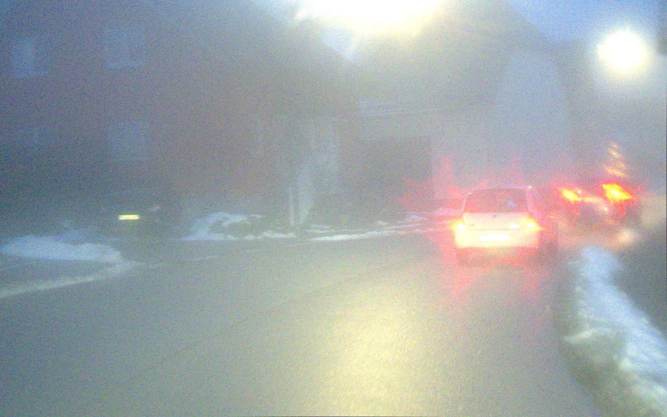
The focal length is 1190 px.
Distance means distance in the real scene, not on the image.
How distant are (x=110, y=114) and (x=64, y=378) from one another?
27759mm

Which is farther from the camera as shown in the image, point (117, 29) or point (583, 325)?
point (117, 29)

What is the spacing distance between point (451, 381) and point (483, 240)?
1190 cm

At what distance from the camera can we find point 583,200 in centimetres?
3325

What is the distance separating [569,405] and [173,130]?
92.1 ft

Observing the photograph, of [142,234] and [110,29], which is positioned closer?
[142,234]

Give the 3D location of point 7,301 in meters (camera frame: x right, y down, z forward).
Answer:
(-4.12, 1.23, 15.16)

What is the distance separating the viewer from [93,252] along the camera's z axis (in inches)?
857

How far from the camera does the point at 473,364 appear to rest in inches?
402

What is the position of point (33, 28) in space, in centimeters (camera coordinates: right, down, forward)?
(-939, -551, 3751)

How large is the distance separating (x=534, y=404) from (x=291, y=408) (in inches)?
69.7

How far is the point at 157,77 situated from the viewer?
3584 centimetres

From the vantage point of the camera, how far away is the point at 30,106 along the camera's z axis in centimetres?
3783

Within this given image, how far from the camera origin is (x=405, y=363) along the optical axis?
10.4 metres

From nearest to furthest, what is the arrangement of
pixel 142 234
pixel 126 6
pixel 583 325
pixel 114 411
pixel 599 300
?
pixel 114 411, pixel 583 325, pixel 599 300, pixel 142 234, pixel 126 6

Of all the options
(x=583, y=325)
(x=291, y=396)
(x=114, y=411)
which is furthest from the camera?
(x=583, y=325)

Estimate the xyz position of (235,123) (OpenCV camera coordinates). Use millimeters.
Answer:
(-2830, -2372, 35106)

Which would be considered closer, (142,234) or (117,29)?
(142,234)

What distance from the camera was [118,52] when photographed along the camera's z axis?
3660cm

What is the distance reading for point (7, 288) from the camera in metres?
15.3

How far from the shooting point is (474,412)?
323 inches

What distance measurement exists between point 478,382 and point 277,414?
2.01 metres

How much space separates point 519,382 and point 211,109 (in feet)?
87.1
